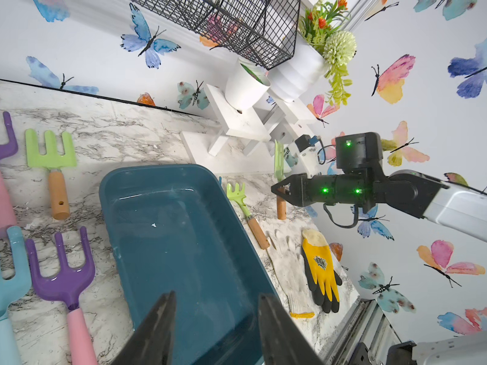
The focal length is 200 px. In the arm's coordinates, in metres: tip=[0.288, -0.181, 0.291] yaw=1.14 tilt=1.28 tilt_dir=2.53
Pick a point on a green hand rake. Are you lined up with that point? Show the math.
Green hand rake: pixel (279, 158)
Where the gripper would land if lowered straight down: (108, 360)
Offset right in the image ~ 0.218 m
Offset up in the image ~ 0.329 m
Image right, in the arm's axes = (cos(yaw), sin(yaw)) = (cos(1.14), sin(1.14)) = (0.418, 0.909)
Image up, in the arm's axes = (-sin(yaw), cos(yaw)) = (-0.909, 0.418)
Move = offset right * image right + offset up * image up = 0.218 * (0.418, 0.909) + 0.329 * (-0.909, 0.418) = (-0.208, 0.336) m
Goal = tip + move = (0.288, -0.181) + (-0.208, 0.336) = (0.080, 0.155) m
Distance to move = sqrt((-0.208)**2 + 0.336**2) = 0.395 m
Lined up (within 0.02 m)? 0.395 >= 0.02, so no
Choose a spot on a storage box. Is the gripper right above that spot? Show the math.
Storage box: pixel (189, 240)
Where the gripper would land if lowered straight down: (108, 360)
Offset right in the image ~ 0.096 m
Offset up in the image ~ 0.188 m
Image right, in the arm's axes = (cos(yaw), sin(yaw)) = (cos(1.14), sin(1.14)) = (0.418, 0.909)
Image up, in the arm's axes = (-sin(yaw), cos(yaw)) = (-0.909, 0.418)
Move = offset right * image right + offset up * image up = 0.096 * (0.418, 0.909) + 0.188 * (-0.909, 0.418) = (-0.131, 0.166) m
Goal = tip + move = (0.288, -0.181) + (-0.131, 0.166) = (0.157, -0.015) m
Distance to move = sqrt((-0.131)**2 + 0.166**2) = 0.211 m
Lined up (within 0.02 m)? 0.211 >= 0.02, so no
